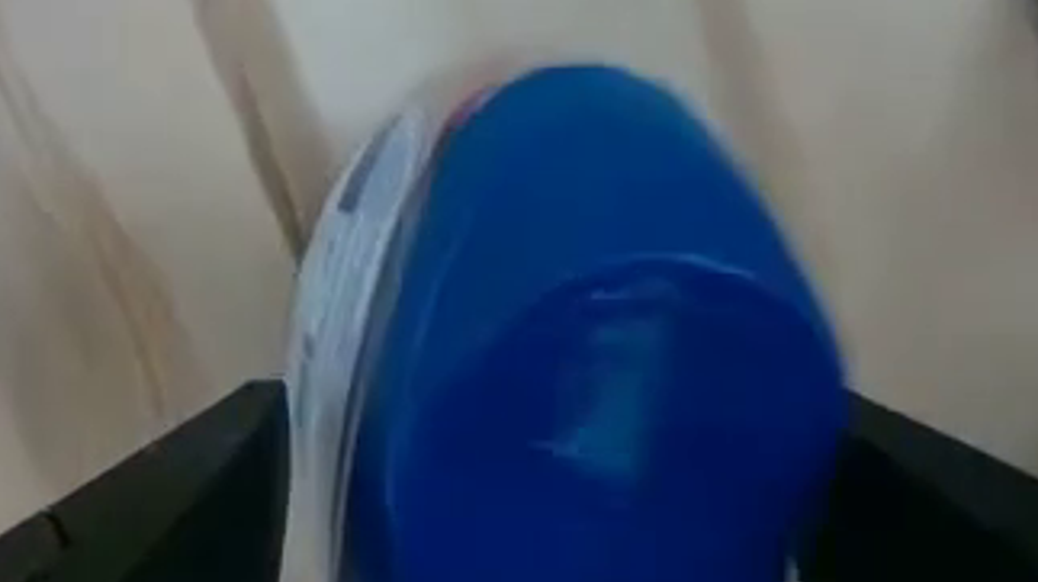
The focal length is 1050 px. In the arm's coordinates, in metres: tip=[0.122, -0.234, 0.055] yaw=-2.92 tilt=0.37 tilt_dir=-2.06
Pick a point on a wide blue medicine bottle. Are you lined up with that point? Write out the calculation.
Wide blue medicine bottle: pixel (570, 413)
Going straight down, the gripper lands at: (530, 426)
Error right in the image ≈ -0.006 m, after correcting for the viewing angle (in raw pixels, the point is right of the landing spot)
Error up in the image ≈ 0.009 m
Image right, in the arm's axes = (cos(yaw), sin(yaw)) = (cos(-2.92), sin(-2.92)) = (-0.976, -0.220)
Image up, in the arm's axes = (-sin(yaw), cos(yaw)) = (0.220, -0.976)
Move = error right × image right + error up × image up = -0.006 × (-0.976, -0.220) + 0.009 × (0.220, -0.976) = (0.008, -0.007) m
Target = tip + move = (0.122, -0.234) + (0.008, -0.007) = (0.130, -0.241) m
Length of the move = √(0.008² + (-0.007)²) = 0.011 m
Lined up (within 0.02 m)? 0.011 < 0.02, so yes
